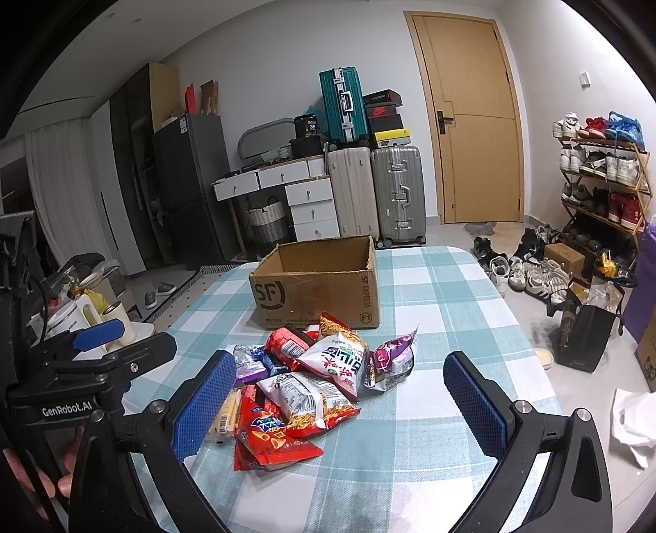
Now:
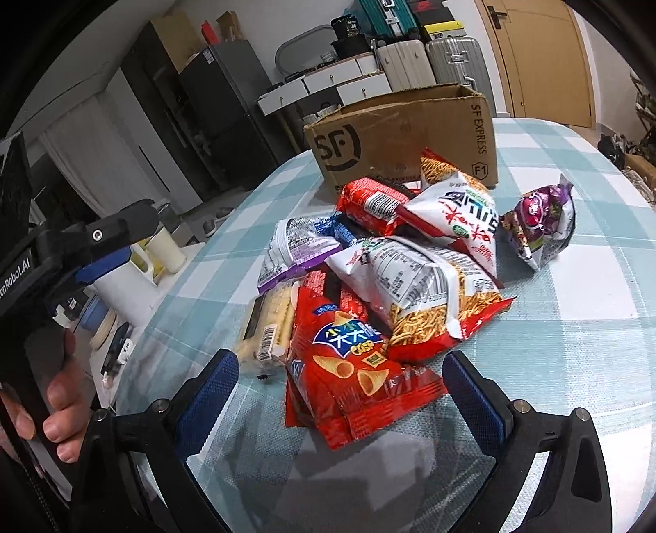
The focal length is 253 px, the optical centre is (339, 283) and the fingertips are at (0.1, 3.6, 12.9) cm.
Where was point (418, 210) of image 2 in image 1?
[308, 360]
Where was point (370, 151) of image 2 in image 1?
[291, 301]
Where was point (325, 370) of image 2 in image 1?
[257, 436]
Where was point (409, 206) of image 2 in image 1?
[304, 358]
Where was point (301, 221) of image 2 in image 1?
[242, 347]
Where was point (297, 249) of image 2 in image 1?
[240, 369]
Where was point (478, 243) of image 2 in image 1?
[343, 377]
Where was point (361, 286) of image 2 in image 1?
[275, 399]
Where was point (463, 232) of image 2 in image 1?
[334, 372]
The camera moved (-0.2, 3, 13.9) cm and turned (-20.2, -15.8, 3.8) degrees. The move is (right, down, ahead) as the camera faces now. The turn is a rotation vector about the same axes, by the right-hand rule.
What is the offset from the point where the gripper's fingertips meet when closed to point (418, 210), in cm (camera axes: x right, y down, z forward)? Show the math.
Same point in image 1: (308, 360)
Lens distortion: too large to triangulate
Depth by eye ~ 14.3 cm
Right of the camera ~ 4.8 cm
Down from the camera ~ -4.5 cm
From the fingertips = (right, down, depth) - fingertips = (4.8, -4.5, 14.3) - (0.1, 3.6, 12.9) = (4.7, -8.1, 1.4) cm
Between the fingers? no
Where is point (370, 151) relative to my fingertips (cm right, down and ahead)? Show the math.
Same point in image 1: (291, 301)
Lens distortion: too large to triangulate
Depth by eye ~ 23.5 cm
Right of the camera ~ 3.3 cm
Down from the camera ~ -13.8 cm
From the fingertips = (right, down, depth) - fingertips = (3.3, -13.8, 23.5) - (0.1, 3.6, 12.9) = (3.2, -17.4, 10.6) cm
Between the fingers? no
